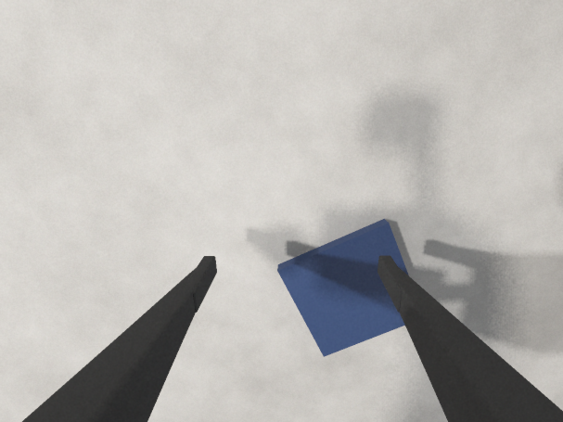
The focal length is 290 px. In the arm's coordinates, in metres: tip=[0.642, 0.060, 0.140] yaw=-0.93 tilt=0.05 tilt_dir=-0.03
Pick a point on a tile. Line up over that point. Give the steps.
Tile: at (345, 287)
Going straight down, the gripper lands at: (295, 231)
Offset right in the picture: about 0.032 m
Offset up in the picture: about -0.037 m
Picture right, in the arm's axes = (cos(yaw), sin(yaw)) = (cos(-0.93), sin(-0.93)) = (0.598, -0.802)
Picture up, in the arm's axes = (-sin(yaw), cos(yaw)) = (0.802, 0.598)
Move = offset right * picture right + offset up * picture up = 0.032 * (0.598, -0.802) + (-0.037) * (0.802, 0.598) = (-0.011, -0.048) m
Target = tip + move = (0.642, 0.060) + (-0.011, -0.048) = (0.631, 0.012) m
Length of the move = sqrt((-0.011)^2 + (-0.048)^2) = 0.049 m
Lined up already (within 0.02 m)? 0.049 >= 0.02, so no
